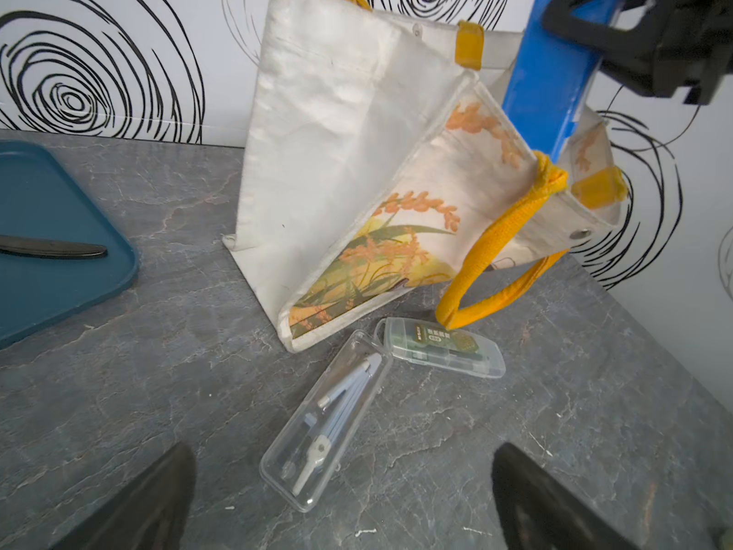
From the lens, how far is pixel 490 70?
1.106 ft

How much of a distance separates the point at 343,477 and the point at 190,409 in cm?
12.1

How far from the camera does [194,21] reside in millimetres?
364

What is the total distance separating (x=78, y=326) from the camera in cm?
21.9

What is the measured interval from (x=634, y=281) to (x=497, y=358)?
0.407 m

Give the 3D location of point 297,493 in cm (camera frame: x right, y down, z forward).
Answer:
(-4.7, 13.6, 20.0)

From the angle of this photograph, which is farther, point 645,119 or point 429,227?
point 645,119

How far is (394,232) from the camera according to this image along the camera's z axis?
231 millimetres

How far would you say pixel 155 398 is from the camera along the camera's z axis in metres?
0.210

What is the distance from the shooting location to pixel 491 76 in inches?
13.43

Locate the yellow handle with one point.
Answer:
(503, 248)

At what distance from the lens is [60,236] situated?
256mm

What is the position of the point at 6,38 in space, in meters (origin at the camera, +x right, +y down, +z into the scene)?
(-0.383, -0.236, 0.302)

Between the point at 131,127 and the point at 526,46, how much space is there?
47.1 centimetres

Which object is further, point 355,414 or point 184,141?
point 184,141

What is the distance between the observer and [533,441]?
0.303m

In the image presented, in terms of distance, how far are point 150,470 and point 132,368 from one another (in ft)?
0.609

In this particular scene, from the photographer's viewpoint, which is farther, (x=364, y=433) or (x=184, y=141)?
(x=184, y=141)
